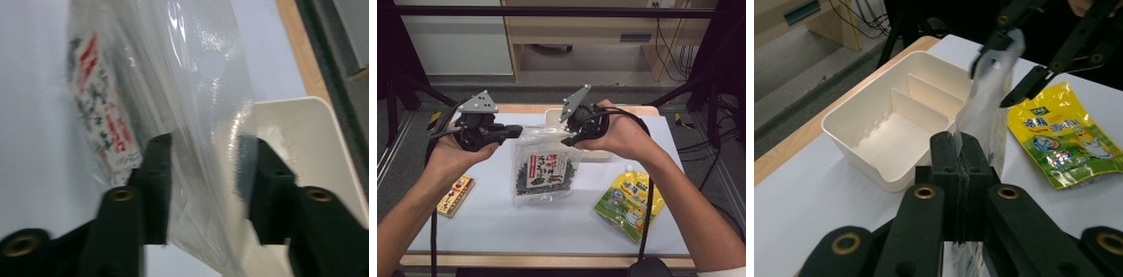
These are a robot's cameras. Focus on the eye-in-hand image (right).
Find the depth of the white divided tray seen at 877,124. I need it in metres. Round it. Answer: Roughly 0.46 m.
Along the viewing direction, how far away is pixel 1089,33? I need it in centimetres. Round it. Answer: Roughly 16 cm from the viewpoint.
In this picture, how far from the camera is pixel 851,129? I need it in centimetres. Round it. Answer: Approximately 41 cm.
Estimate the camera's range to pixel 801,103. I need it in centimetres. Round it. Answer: Pixel 801,103 sits about 139 cm away.
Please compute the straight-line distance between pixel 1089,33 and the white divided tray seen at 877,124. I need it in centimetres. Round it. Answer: Estimated: 37 cm.
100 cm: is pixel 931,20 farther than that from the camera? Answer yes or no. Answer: Yes.
